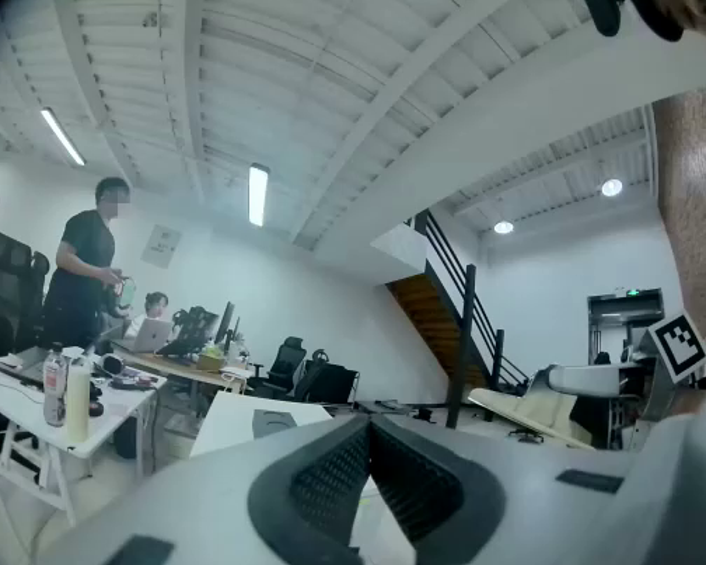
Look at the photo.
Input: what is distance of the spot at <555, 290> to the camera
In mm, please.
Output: around 4739 millimeters
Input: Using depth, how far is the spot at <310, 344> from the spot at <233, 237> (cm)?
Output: around 250.9 centimeters
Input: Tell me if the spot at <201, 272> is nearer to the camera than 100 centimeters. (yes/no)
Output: no
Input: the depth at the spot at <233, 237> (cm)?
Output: around 369.6 centimeters
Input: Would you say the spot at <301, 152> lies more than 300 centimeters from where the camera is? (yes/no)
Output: no
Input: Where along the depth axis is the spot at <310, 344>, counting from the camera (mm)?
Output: around 4103 millimeters
